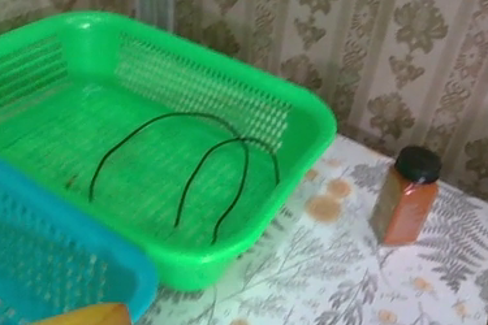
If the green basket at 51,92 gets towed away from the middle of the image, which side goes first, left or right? left
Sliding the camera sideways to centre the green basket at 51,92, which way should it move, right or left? left
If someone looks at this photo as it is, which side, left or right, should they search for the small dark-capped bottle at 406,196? right
